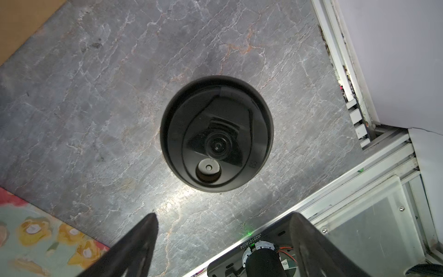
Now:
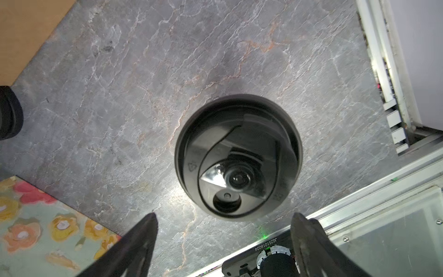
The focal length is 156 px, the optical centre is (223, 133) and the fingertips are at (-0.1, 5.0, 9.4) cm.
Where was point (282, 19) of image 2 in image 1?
[257, 26]
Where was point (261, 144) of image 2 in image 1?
[236, 114]
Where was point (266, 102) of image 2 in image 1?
[242, 83]
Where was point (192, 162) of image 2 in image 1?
[175, 132]
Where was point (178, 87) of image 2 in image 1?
[164, 83]
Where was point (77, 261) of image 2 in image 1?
[47, 267]
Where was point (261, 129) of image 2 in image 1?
[235, 98]
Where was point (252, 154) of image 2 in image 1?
[229, 123]
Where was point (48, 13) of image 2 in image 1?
[37, 8]
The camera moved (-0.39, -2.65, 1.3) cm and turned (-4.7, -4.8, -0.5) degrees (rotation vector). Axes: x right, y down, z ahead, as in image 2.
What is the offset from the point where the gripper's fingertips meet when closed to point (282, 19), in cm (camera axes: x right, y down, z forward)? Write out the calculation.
In image 1: (257, 26)
Lens distortion: small, but non-square pixels can throw off triangulation
Depth ≈ 17.8 cm
Right of the camera ≈ 6.7 cm
Down from the camera ≈ -12.2 cm
Offset = (right, down, depth) − fingertips = (6.7, -12.2, 17.8) − (-0.1, 5.0, 9.4) = (6.8, -17.2, 8.4) cm
Between the fingers? no
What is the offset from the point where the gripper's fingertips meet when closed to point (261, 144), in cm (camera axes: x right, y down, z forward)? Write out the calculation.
In image 1: (236, 114)
Lens distortion: small
Corrected for the turn = (236, 114) rotated by (4.7, 4.8, 0.5) degrees = (250, 101)
Disparity in y = 101 − 144 = -43 px
Pixels from centre = 101 − 133 = -32 px
Depth = (focal length × move down − pixels from centre × move ahead) / disparity = (156 × (-2.65) − (-32) × 1.3) / (-43) = (-413.4 − (-41.6)) / (-43) = -371.8 / (-43) = 8.6 cm
Right of the camera = (x − centre x) × depth / focal length = (261 − 223) × 8.6 / 156 = 2.1 cm
Down from the camera = (y − centre y) × depth / focal length = (144 − 133) × 8.6 / 156 = 0.6 cm
Offset = (right, down, depth) − fingertips = (2.1, 0.6, 8.6) − (-0.1, 5.0, 9.4) = (2.2, -4.4, -0.8) cm
Between the fingers? no
